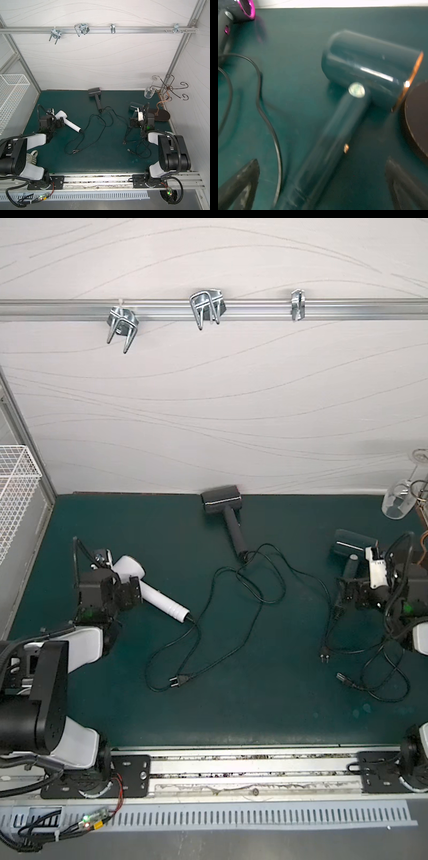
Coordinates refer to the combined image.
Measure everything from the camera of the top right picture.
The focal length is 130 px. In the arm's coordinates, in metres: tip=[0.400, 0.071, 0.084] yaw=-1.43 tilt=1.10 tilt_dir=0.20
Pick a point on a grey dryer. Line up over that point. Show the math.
Grey dryer: pixel (226, 2)
Where the gripper would land: (327, 176)
Gap right in the image ≈ -0.248 m
Gap up in the image ≈ 0.351 m
Image right, in the arm's axes = (cos(yaw), sin(yaw)) = (cos(-1.43), sin(-1.43)) = (0.140, -0.990)
Image up, in the arm's axes = (-sin(yaw), cos(yaw)) = (0.990, 0.140)
Move = gap right × image right + gap up × image up = -0.248 × (0.140, -0.990) + 0.351 × (0.990, 0.140) = (0.313, 0.295) m
Goal = tip + move = (0.400, 0.071) + (0.313, 0.295) = (0.713, 0.366) m
Distance to move = √(0.313² + 0.295²) = 0.430 m
Lined up before the move (within 0.02 m)? 0.430 ≥ 0.02, so no
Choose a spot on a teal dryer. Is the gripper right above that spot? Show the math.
Teal dryer: pixel (370, 65)
Where the gripper would land: (327, 176)
Gap right in the image ≈ 0.058 m
Gap up in the image ≈ 0.102 m
Image right, in the arm's axes = (cos(yaw), sin(yaw)) = (cos(-1.43), sin(-1.43)) = (0.140, -0.990)
Image up, in the arm's axes = (-sin(yaw), cos(yaw)) = (0.990, 0.140)
Move = gap right × image right + gap up × image up = 0.058 × (0.140, -0.990) + 0.102 × (0.990, 0.140) = (0.109, -0.043) m
Goal = tip + move = (0.400, 0.071) + (0.109, -0.043) = (0.509, 0.028) m
Distance to move = √(0.109² + (-0.043)²) = 0.117 m
Lined up (within 0.02 m)? 0.117 ≥ 0.02, so no
